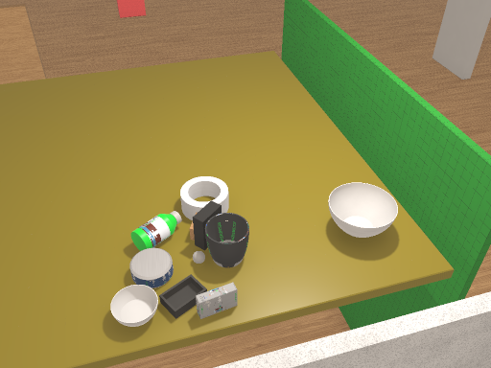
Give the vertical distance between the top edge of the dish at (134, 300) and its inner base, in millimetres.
29 mm
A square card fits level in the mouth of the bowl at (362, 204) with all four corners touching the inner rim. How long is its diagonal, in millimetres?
147 mm
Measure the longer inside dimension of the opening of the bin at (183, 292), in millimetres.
68 mm
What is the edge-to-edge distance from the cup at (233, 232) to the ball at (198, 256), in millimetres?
12 mm
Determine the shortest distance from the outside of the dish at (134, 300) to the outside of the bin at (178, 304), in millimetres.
7 mm
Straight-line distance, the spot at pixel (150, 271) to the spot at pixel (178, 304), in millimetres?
87 mm
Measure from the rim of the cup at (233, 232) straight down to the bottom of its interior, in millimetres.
76 mm
